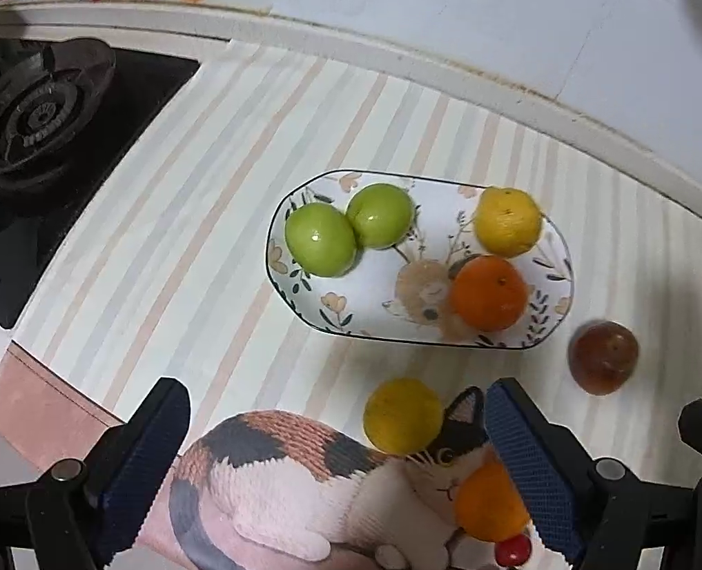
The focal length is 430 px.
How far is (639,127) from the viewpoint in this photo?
0.390m

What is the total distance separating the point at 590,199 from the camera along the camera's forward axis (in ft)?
1.382

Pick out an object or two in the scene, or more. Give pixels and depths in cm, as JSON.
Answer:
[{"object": "plate", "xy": [557, 248], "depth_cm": 36.4}, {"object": "desk", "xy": [167, 238], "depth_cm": 37.2}, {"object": "lemon", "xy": [507, 222], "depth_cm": 32.8}, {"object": "red apple", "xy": [603, 357], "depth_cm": 30.1}, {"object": "orange", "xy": [489, 295], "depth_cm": 31.2}]

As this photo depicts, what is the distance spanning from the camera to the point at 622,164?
1.428ft

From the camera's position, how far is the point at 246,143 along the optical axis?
41.8cm

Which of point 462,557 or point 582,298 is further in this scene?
point 582,298

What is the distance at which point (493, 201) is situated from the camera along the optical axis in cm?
33.8

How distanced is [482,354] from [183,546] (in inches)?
11.61

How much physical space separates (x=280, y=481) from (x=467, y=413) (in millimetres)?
159

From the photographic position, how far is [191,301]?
35.0 centimetres

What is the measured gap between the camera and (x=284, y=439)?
1.026 ft

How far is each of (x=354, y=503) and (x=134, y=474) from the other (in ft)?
0.854

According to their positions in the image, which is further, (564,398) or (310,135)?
(310,135)

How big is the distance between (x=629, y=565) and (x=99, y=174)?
19.55 inches

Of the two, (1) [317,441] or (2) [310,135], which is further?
(2) [310,135]

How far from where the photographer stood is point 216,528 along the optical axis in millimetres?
280

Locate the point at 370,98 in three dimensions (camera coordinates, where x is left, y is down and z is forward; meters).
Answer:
(-0.024, -0.214, 0.454)

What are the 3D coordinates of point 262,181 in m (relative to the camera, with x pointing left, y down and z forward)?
(0.086, -0.101, 0.401)
